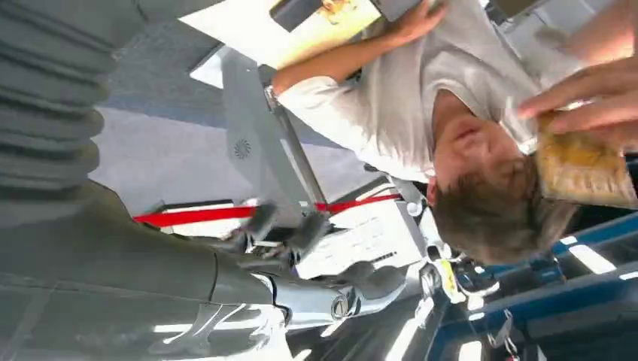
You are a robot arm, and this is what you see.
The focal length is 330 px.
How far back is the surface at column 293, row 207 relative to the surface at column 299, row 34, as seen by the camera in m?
0.85 m
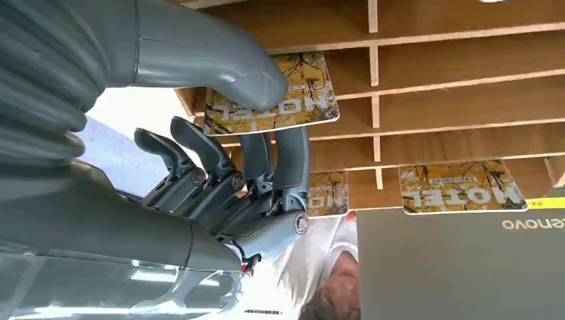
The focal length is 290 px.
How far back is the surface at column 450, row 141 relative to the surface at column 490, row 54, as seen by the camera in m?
0.04 m
